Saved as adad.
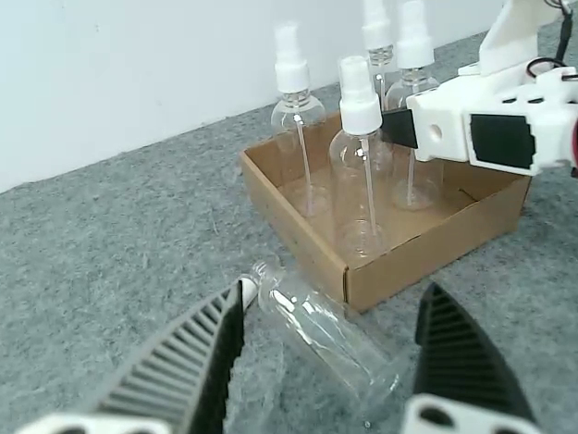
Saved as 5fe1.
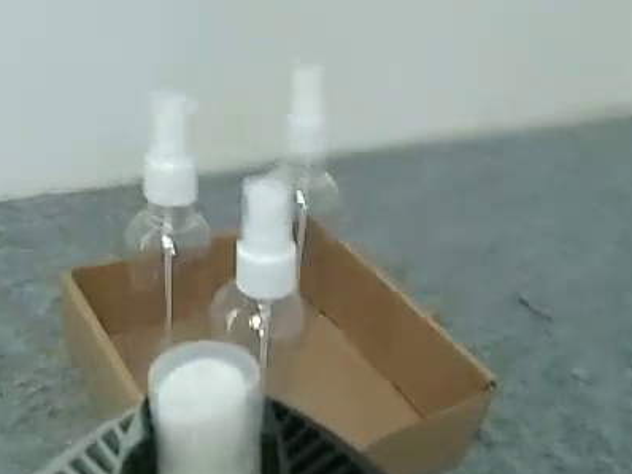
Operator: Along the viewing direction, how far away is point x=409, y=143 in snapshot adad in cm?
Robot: 25.4 centimetres
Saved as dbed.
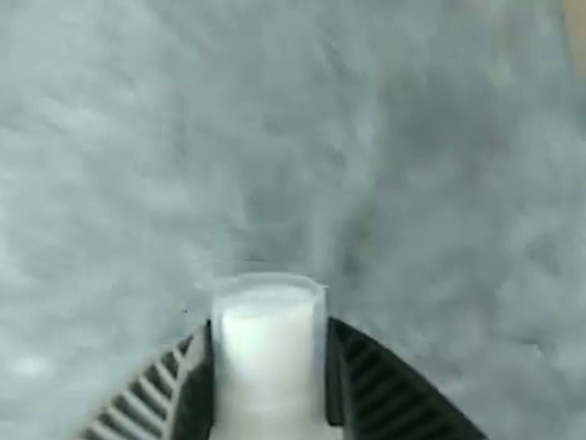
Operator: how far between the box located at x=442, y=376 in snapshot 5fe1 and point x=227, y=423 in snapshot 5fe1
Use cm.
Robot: 24.5 centimetres
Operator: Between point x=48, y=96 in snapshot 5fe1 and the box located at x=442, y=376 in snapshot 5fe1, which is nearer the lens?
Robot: The box located at x=442, y=376 in snapshot 5fe1
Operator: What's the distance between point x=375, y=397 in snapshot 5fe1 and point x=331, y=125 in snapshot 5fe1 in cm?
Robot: 27.1 centimetres
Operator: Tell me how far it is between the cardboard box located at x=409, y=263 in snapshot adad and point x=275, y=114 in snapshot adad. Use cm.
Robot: 13.8 centimetres
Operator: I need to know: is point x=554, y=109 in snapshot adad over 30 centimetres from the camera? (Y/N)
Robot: N
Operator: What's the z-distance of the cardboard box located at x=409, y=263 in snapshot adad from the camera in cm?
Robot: 26.2 centimetres
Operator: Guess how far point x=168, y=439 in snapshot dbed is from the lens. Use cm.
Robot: 9.7 centimetres
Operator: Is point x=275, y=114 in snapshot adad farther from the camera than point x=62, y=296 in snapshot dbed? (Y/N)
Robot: Y
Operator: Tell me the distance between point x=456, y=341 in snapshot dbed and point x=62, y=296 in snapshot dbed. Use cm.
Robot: 8.9 centimetres
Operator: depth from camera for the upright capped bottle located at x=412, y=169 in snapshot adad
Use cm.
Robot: 30.9 centimetres
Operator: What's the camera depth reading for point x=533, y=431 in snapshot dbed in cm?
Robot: 15.7 centimetres
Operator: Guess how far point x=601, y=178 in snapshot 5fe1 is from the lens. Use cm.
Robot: 62.3 centimetres
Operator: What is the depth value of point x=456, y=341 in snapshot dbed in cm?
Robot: 15.7 centimetres
